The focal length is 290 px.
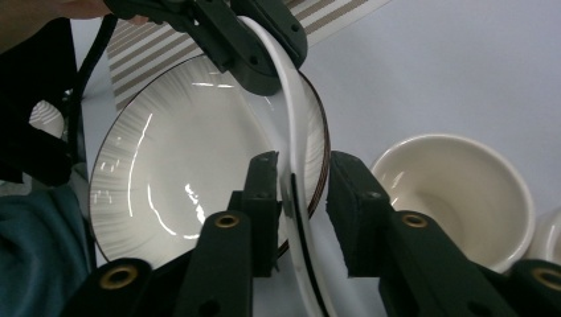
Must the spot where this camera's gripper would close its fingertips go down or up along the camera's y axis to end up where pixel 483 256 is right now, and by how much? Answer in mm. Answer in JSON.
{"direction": "down", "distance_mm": 32}

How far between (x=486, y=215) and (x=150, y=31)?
380mm

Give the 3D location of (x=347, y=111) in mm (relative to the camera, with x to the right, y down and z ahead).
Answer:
(52, -36, 222)

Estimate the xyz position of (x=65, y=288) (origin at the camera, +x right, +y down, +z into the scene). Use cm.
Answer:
(-19.0, 11.6, 25.4)

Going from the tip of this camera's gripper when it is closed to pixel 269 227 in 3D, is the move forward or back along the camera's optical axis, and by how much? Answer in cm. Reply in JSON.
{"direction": "back", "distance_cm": 3.6}

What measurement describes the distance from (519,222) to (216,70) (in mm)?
217

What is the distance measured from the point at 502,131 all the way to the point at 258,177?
0.181 m

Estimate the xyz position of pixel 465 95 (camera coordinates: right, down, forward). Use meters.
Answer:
(0.130, -0.044, 0.201)

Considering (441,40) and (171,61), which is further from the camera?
(171,61)

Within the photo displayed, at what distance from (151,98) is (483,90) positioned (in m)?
0.255

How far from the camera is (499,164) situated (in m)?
0.116

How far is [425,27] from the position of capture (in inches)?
9.26

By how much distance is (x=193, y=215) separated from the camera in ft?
0.690

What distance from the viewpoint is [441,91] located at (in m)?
0.207

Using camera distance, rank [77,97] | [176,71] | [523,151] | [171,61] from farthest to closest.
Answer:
1. [77,97]
2. [171,61]
3. [176,71]
4. [523,151]

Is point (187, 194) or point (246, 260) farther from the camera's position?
point (187, 194)

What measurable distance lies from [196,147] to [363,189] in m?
0.183

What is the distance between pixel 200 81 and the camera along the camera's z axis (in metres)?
0.245

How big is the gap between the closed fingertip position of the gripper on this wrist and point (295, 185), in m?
0.020

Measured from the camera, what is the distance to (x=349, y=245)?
82mm

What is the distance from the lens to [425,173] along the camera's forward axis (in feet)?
0.495

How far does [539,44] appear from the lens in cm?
20.2

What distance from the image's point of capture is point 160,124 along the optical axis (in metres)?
0.247

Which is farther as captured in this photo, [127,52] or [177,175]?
[127,52]

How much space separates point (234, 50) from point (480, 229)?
5.29 inches

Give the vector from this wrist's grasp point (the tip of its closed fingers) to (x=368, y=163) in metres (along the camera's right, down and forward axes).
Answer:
(0.053, -0.003, 0.088)

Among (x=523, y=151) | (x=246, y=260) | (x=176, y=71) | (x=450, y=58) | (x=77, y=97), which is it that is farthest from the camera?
(x=77, y=97)
